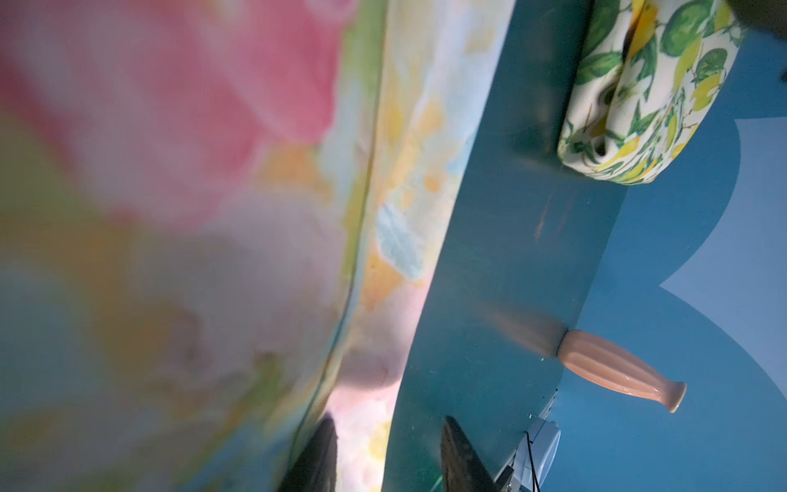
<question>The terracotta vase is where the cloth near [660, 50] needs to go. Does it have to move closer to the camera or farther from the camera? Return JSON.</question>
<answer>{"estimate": "farther"}</answer>
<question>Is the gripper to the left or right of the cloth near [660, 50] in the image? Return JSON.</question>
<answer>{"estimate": "left"}</answer>
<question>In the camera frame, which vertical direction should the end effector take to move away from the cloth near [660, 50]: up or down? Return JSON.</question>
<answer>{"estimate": "down"}</answer>
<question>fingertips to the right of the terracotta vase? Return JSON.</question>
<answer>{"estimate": false}</answer>
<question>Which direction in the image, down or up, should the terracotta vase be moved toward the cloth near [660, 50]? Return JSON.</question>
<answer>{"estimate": "up"}</answer>
